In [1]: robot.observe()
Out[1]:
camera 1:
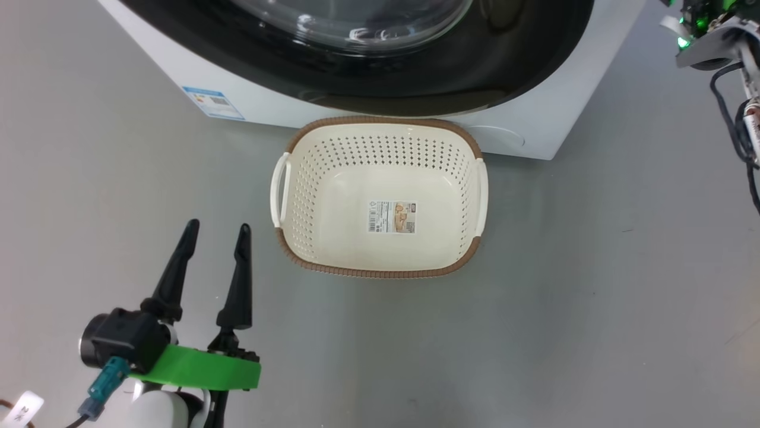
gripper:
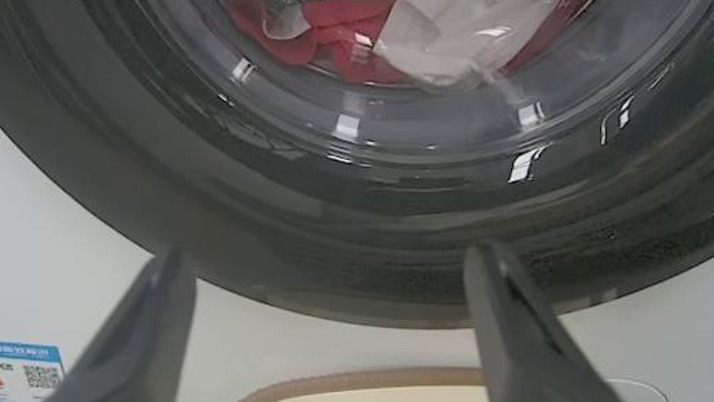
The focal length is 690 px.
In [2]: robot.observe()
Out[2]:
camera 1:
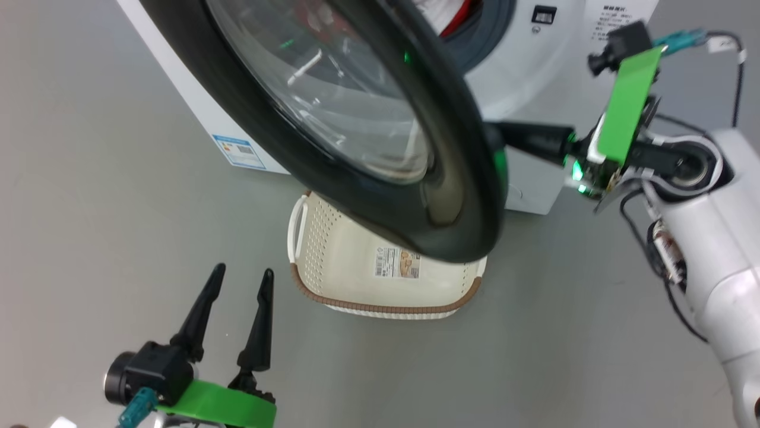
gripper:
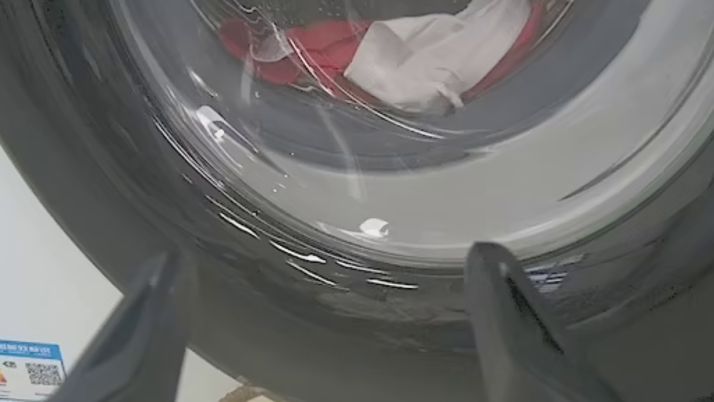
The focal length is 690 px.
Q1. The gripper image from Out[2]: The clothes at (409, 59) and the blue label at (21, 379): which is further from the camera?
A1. the blue label

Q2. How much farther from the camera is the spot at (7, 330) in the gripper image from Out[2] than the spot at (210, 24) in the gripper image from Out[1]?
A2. 14.2 cm

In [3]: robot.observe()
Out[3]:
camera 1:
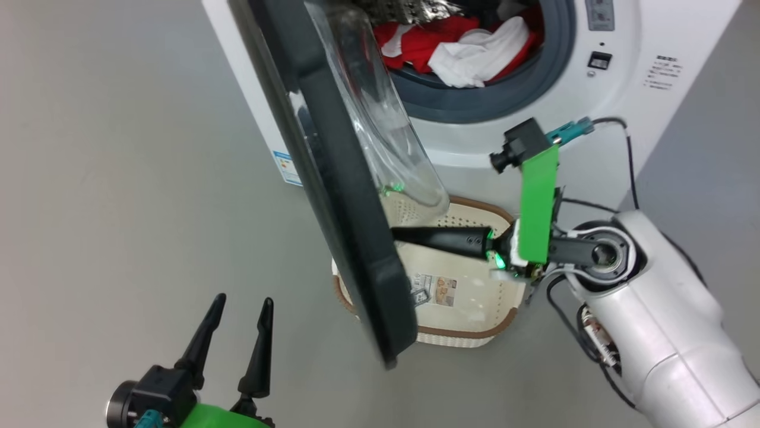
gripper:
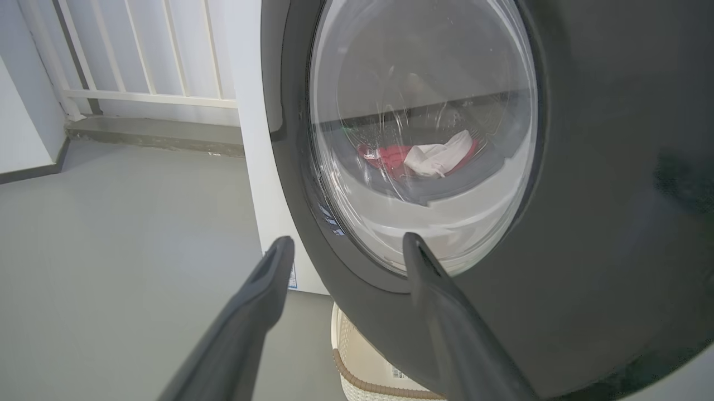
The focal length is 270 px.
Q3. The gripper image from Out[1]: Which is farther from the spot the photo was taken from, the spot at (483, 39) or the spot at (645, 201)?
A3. the spot at (483, 39)

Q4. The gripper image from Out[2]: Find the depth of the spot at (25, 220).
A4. about 44.3 cm

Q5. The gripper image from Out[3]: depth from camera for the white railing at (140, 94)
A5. about 124.6 cm

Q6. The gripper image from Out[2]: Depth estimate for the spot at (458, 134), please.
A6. about 43.3 cm

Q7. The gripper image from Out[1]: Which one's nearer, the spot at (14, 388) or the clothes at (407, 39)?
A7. the clothes at (407, 39)

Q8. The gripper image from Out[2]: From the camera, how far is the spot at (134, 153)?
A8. about 38.0 cm

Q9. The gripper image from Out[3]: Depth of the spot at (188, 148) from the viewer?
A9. about 129.8 cm

